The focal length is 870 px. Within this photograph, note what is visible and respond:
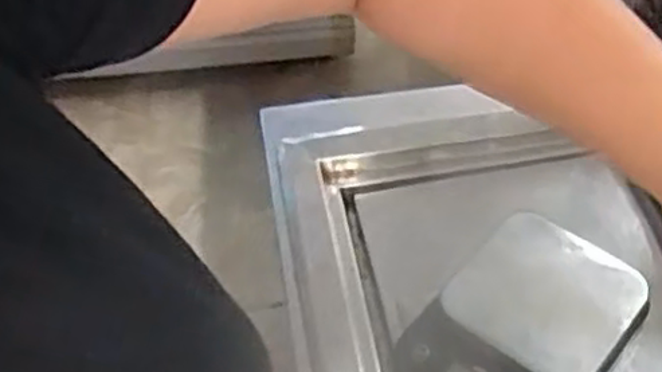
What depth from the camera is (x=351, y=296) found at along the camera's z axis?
715 mm

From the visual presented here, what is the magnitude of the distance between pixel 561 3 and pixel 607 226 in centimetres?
49.8

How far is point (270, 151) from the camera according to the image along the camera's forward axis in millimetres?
833

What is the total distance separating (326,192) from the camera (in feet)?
2.66

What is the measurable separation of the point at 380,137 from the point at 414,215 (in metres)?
0.08

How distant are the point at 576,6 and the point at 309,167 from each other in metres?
0.51

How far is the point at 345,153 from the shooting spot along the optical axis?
2.653 ft

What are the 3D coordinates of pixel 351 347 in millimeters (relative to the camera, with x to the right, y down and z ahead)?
(17, 125, 673)

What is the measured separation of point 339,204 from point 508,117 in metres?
0.18

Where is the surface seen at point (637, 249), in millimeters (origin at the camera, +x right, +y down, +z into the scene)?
(276, 57, 751)

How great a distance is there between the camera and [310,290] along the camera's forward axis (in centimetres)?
71.3

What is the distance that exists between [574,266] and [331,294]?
20.4 cm

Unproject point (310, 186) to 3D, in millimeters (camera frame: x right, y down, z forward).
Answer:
(-16, 0, 784)

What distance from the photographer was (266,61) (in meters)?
2.18

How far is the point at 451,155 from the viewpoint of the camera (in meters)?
0.82

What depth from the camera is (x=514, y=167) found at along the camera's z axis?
0.82 meters

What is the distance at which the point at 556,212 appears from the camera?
2.575 feet
